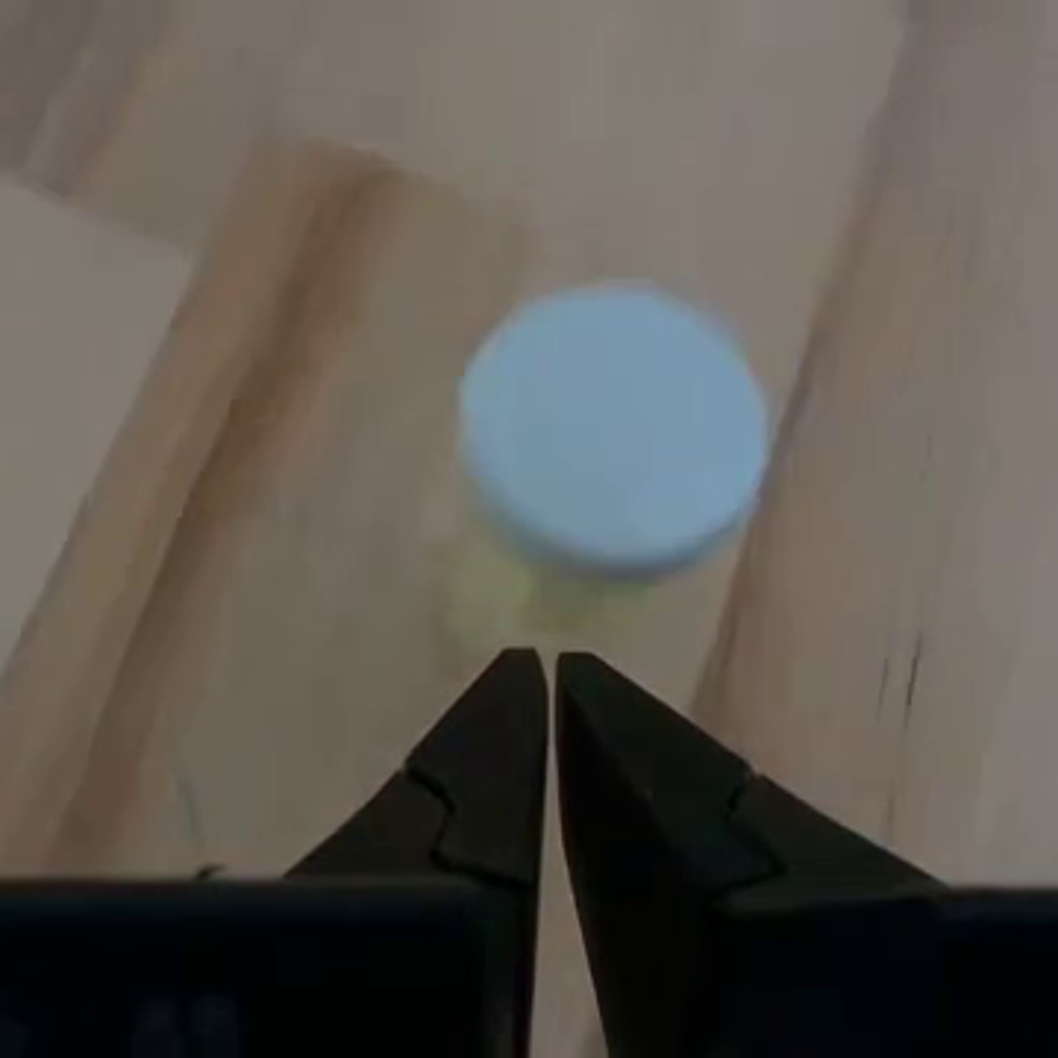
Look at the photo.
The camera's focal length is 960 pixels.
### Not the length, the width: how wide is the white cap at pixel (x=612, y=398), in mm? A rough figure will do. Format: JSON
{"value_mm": 28}

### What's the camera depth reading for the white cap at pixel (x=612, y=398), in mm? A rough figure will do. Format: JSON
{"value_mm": 85}

